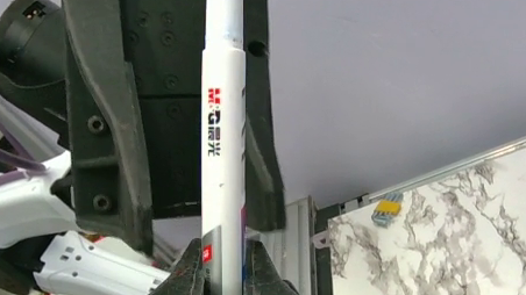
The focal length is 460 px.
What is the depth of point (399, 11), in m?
0.543
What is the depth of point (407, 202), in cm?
63.8
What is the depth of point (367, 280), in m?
0.587
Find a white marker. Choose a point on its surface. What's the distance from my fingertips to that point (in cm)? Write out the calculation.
Where the fingertips would meet: at (232, 250), depth ≈ 14.9 cm
White marker: at (222, 141), depth ≈ 11.6 cm
Ahead = object depth - fingertip depth = 11.6 - 14.9 = -3.3 cm
Right of the fingertips ≈ -0.1 cm
Down from the fingertips ≈ -3.2 cm
Straight-line distance = √(ahead² + right² + down²) = √((-3.3)² + (-0.1)² + (-3.2)²) = 4.6 cm
